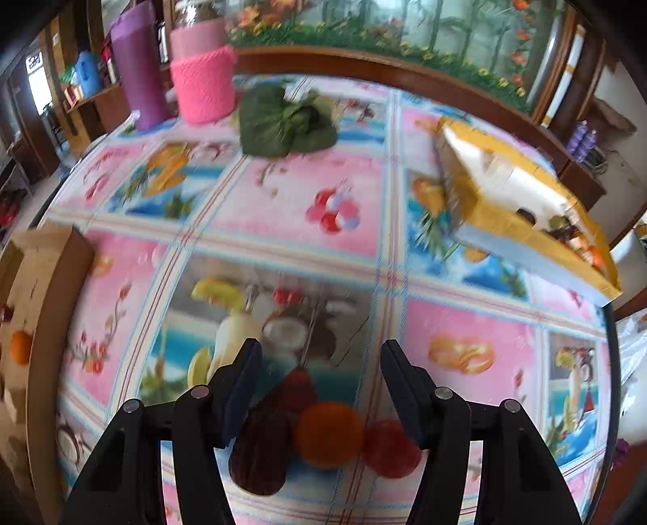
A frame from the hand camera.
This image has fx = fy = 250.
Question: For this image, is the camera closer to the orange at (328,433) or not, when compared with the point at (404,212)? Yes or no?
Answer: Yes.

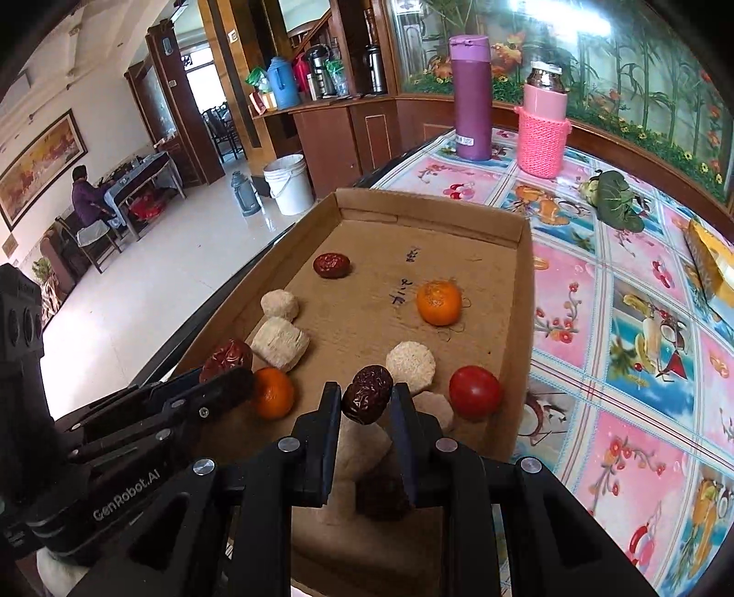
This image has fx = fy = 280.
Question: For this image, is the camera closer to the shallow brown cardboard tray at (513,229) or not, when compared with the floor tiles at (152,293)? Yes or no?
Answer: Yes.

